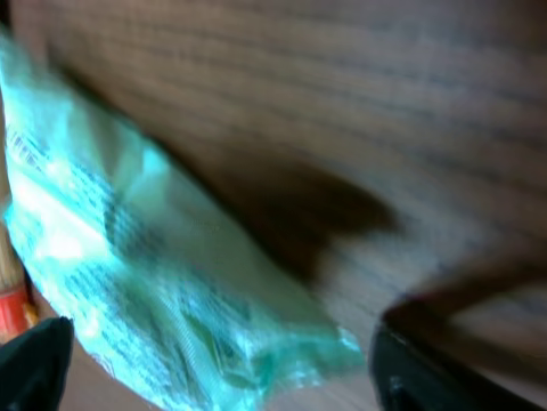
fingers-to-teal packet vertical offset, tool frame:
Up: 0.006 m.
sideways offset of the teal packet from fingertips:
Left: 0.004 m.
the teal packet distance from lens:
0.091 m.
